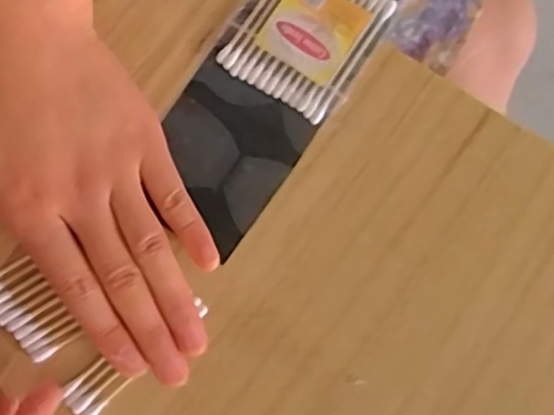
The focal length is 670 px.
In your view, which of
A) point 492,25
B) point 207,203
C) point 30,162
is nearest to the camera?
point 30,162

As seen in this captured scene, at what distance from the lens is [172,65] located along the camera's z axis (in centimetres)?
31.3

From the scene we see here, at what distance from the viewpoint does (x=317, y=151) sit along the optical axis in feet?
1.04

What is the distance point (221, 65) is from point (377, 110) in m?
0.08

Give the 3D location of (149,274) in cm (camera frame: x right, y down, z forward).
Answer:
(-5.5, 2.9, 28.6)

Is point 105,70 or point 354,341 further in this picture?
point 354,341

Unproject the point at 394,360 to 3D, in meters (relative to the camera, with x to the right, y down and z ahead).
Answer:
(0.050, 0.066, 0.309)

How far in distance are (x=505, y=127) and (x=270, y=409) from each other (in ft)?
0.55

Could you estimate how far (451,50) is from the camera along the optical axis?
415 millimetres

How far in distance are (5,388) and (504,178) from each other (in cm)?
24.2

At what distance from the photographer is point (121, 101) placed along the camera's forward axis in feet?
0.92

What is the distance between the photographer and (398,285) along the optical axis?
12.37 inches

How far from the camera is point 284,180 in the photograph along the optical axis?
312 mm

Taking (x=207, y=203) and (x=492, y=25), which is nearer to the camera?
(x=207, y=203)

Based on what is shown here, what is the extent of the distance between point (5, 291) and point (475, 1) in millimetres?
310

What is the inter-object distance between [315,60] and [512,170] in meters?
0.10

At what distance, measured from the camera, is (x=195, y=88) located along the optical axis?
312 millimetres

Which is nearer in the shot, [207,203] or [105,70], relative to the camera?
[105,70]

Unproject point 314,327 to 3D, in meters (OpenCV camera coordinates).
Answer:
(0.015, 0.053, 0.306)

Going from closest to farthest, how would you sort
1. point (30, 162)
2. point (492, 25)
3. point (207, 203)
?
point (30, 162)
point (207, 203)
point (492, 25)

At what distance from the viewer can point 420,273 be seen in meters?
0.32

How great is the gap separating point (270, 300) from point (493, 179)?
11.7cm

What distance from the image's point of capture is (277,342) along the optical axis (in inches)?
11.96
